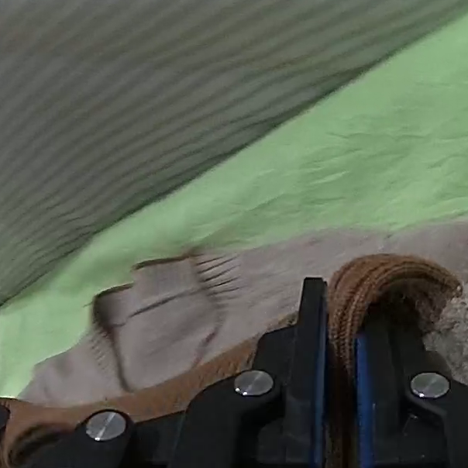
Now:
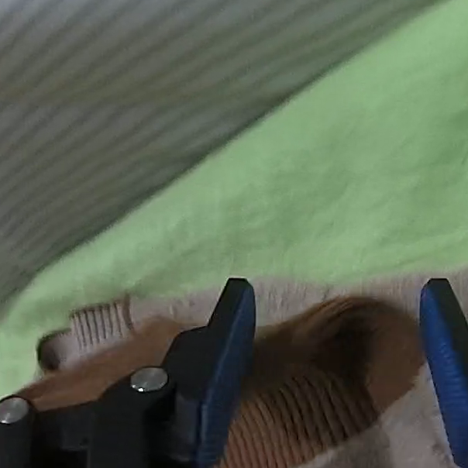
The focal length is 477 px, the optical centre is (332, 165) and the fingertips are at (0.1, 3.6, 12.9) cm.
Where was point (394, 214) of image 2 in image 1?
[452, 171]
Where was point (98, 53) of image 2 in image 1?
[200, 20]
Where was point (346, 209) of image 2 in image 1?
[411, 167]
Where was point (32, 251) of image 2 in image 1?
[97, 211]
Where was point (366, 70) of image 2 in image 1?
[433, 48]
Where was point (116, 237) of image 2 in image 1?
[190, 194]
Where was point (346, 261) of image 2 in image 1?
[408, 213]
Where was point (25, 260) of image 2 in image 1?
[89, 221]
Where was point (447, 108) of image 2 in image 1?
out of view
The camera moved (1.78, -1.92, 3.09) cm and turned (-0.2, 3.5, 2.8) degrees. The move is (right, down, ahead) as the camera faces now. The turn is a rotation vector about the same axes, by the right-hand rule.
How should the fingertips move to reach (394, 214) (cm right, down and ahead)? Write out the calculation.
In image 1: (452, 171)
Lens distortion: small
With the camera's turn undone = (452, 171) rotated by (0.2, -3.5, -2.8) degrees = (422, 164)
Shift in y = 164 - 214 = -50 px
Pixels from centre = 164 - 165 = -1 px
Depth = (focal length × move down - pixels from centre × move ahead) / shift = (477 × (-1.92) - (-1) × 3.09) / (-50) = (-915.84 - (-3.09)) / (-50) = -912.75 / (-50) = 18.3 cm
Right of the camera = (x - centre x) × depth / focal length = (394 - 332) × 18.3 / 477 = 2.4 cm
Down from the camera = (y - centre y) × depth / focal length = (214 - 165) × 18.3 / 477 = 1.9 cm
Offset = (right, down, depth) - fingertips = (2.4, 1.9, 18.3) - (0.1, 3.6, 12.9) = (2.3, -1.7, 5.4) cm
Between the fingers? no
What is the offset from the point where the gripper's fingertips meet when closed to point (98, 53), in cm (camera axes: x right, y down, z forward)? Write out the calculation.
In image 1: (200, 20)
Lens distortion: too large to triangulate
Depth ≈ 17.3 cm
Right of the camera ≈ -9.5 cm
Down from the camera ≈ -4.5 cm
Offset = (right, down, depth) - fingertips = (-9.5, -4.5, 17.3) - (0.1, 3.6, 12.9) = (-9.6, -8.1, 4.4) cm
Between the fingers? no
